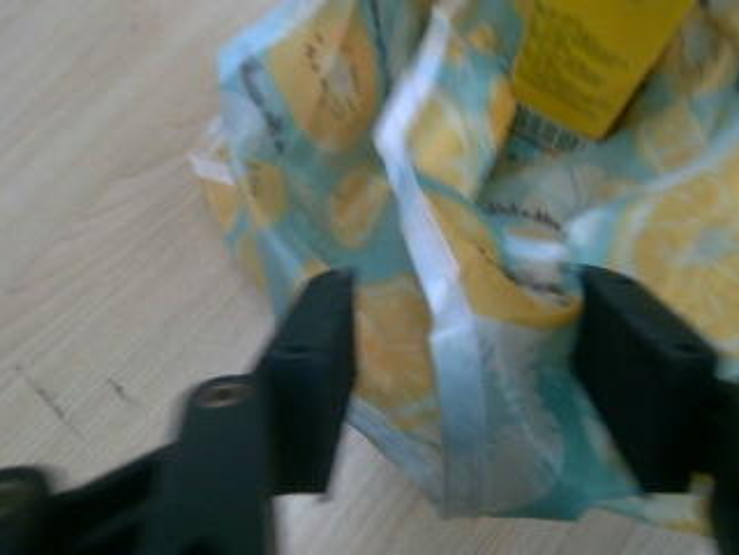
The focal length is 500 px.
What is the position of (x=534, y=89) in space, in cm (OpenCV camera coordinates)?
(5.9, -6.7, 17.4)

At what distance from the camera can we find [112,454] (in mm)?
197

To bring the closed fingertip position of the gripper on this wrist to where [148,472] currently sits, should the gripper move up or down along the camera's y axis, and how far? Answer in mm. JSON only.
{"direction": "down", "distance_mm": 17}

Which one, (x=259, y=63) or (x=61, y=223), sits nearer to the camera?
(x=259, y=63)

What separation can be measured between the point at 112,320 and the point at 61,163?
0.076m

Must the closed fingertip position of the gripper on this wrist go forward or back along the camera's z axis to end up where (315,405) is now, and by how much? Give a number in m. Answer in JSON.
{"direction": "back", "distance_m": 0.039}

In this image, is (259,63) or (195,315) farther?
(195,315)

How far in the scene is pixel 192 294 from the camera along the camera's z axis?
0.208m

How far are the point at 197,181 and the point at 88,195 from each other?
0.153ft

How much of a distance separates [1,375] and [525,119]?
22.8 cm

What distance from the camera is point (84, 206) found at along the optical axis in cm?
22.2

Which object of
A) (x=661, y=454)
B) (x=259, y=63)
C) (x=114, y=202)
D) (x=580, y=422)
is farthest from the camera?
(x=114, y=202)

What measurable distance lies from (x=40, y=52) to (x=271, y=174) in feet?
0.529

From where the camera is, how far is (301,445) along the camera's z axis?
0.247 feet

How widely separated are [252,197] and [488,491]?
109 millimetres

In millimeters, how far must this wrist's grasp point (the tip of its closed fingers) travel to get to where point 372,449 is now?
96

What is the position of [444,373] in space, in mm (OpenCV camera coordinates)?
(13, 16, 83)

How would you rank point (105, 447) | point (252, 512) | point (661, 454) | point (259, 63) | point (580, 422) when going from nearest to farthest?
point (252, 512)
point (661, 454)
point (580, 422)
point (259, 63)
point (105, 447)

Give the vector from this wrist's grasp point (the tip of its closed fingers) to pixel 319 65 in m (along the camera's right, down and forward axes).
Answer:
(-0.035, -0.073, 0.045)

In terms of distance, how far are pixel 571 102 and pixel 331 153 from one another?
8.5 centimetres

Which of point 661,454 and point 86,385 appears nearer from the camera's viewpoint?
point 661,454

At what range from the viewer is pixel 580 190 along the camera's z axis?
18.9 cm

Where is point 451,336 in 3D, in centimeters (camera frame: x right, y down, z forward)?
(1.4, 1.0, 8.2)

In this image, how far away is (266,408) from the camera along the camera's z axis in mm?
68

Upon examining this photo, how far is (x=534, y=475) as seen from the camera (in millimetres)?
98

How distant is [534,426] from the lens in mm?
89

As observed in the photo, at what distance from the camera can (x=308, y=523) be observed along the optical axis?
0.183 m
